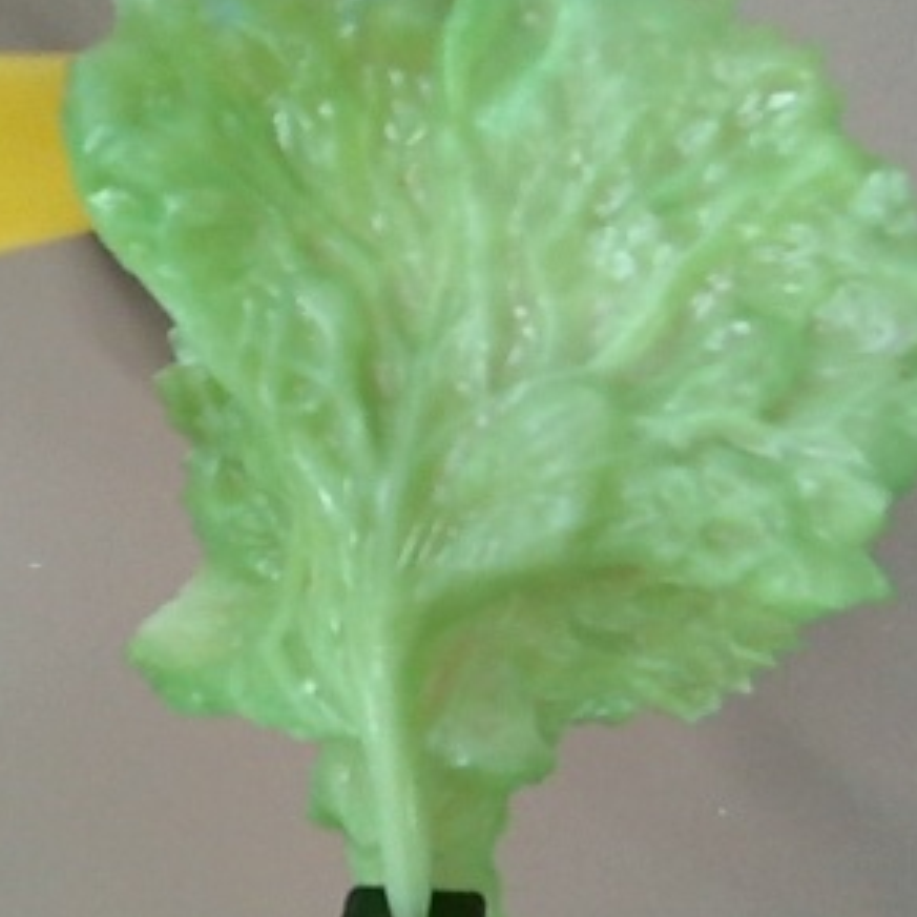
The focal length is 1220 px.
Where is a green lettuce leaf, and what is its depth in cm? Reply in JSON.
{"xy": [575, 351], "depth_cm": 15.8}
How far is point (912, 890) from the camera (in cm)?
36.7
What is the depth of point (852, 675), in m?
0.349
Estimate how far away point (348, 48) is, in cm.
15.6
